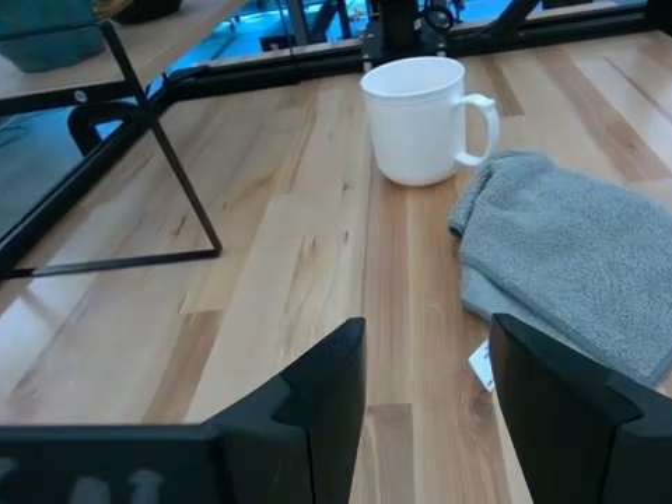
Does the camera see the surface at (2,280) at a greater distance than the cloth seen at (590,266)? yes
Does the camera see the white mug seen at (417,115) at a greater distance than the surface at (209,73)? no
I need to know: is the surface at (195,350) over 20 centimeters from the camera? yes
